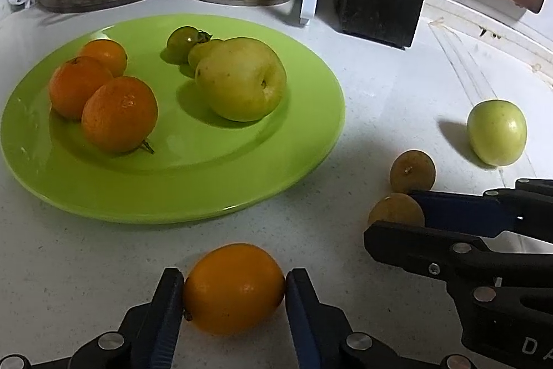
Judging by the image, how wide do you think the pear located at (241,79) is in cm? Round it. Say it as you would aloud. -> Five centimetres
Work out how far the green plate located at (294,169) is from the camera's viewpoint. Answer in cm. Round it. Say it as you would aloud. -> Sixteen centimetres
